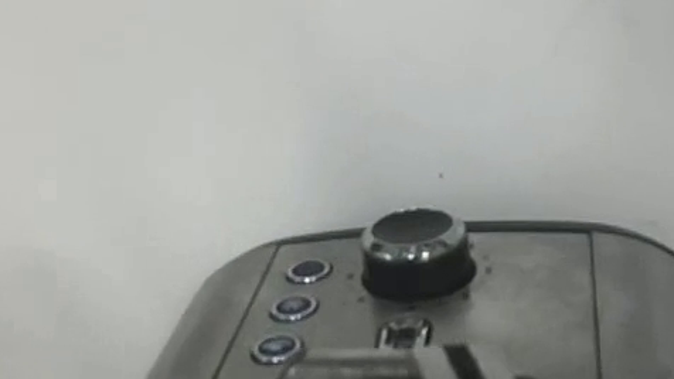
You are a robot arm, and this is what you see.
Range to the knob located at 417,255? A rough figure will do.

About 24 centimeters.

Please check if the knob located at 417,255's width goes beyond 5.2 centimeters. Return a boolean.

False

